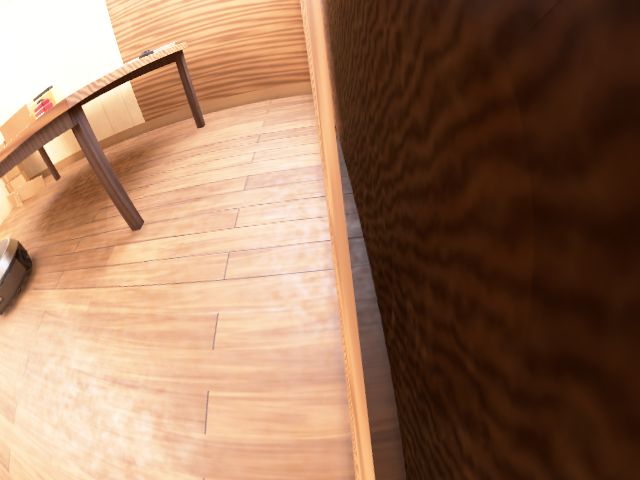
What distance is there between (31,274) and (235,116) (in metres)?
2.01

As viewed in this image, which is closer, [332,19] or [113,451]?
[113,451]

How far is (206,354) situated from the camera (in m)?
0.72

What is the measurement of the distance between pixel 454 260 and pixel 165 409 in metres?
0.83

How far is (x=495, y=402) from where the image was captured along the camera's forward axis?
16.1 centimetres

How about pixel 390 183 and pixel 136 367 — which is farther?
pixel 136 367

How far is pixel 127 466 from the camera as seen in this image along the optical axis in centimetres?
45.1

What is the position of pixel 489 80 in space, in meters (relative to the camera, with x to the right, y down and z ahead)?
(0.115, -0.108, 0.137)

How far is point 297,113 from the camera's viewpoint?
1895 millimetres

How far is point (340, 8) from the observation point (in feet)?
2.05

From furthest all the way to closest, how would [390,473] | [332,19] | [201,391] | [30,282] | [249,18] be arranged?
1. [249,18]
2. [30,282]
3. [332,19]
4. [201,391]
5. [390,473]

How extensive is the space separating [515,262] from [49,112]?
137.8cm

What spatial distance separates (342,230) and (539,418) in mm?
195

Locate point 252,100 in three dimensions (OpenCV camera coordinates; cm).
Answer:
(-62.3, -128.8, 222.8)

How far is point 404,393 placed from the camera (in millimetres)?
490

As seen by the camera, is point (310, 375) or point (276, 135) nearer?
point (310, 375)

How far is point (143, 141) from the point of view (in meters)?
2.11

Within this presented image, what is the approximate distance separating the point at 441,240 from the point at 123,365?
999 mm

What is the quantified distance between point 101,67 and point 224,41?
1.34 metres

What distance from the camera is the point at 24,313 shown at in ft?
2.76

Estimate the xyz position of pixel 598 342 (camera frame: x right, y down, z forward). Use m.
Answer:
(0.130, 0.048, 0.072)

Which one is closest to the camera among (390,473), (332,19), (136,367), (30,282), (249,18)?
(390,473)

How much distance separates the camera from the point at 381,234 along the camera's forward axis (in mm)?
627
